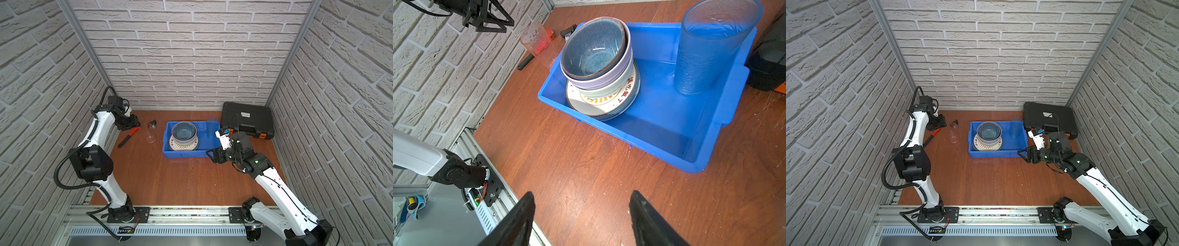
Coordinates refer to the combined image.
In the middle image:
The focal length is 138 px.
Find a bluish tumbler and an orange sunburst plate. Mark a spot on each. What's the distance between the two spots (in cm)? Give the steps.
Bluish tumbler: pixel (707, 53), depth ≈ 20.0 cm
Orange sunburst plate: pixel (605, 102), depth ≈ 35.2 cm
Gap in the image plane ≈ 13.3 cm
Depth gap = 35.2 − 20.0 = 15.2 cm
Total distance = √(gap in the image plane² + depth gap²) = √(13.3² + 15.2²) = 20.2 cm
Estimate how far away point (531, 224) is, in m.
0.088
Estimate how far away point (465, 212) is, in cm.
47.1
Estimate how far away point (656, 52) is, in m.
0.341
